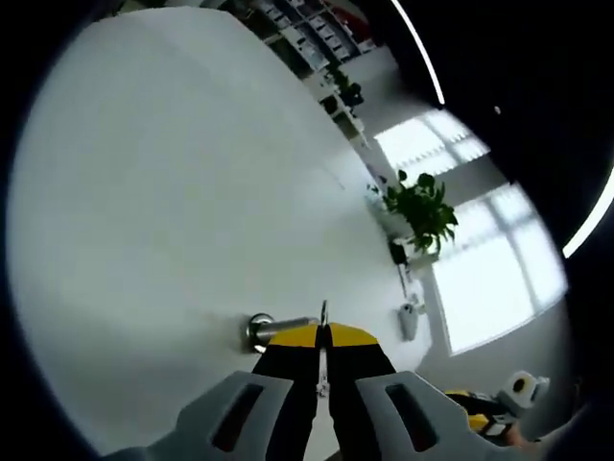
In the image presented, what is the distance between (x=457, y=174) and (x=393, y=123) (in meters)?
2.12

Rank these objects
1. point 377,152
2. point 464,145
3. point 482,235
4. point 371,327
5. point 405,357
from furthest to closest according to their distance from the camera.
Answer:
point 377,152 > point 464,145 > point 482,235 > point 405,357 > point 371,327

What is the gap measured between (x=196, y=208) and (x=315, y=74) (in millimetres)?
2949

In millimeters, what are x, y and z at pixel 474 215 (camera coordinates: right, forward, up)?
(2106, 2194, 255)

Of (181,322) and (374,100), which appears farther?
(374,100)

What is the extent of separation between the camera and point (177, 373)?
86 millimetres

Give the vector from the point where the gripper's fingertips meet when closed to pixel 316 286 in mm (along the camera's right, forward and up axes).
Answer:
(-4, 150, -22)

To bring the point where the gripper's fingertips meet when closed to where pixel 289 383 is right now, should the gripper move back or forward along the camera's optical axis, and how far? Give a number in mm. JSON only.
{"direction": "back", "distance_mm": 70}

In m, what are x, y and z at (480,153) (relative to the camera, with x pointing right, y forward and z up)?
(2.734, 2.474, 1.387)

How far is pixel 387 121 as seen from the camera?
4015 millimetres

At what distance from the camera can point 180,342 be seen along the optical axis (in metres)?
0.10

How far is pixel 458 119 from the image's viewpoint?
9.801ft

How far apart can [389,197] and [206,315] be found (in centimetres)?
83.3

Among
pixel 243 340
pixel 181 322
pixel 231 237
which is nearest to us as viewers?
pixel 181 322

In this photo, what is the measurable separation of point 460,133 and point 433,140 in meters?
0.64

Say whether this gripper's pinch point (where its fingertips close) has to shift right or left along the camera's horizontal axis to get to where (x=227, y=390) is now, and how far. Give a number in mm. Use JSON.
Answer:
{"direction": "left", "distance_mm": 27}

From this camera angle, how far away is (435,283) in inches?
85.20

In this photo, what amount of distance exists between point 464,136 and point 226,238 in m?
4.22

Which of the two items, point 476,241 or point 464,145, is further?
point 464,145

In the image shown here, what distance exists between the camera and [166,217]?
127 millimetres

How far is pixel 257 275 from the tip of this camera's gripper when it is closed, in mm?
92

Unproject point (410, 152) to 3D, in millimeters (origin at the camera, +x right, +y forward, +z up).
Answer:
(1684, 3342, 1541)

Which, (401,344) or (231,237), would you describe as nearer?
(231,237)

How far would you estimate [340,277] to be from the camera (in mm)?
346

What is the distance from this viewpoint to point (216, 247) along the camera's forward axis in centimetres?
16.3

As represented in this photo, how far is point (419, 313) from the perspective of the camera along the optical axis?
109.5cm

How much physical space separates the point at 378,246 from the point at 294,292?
1.718 ft
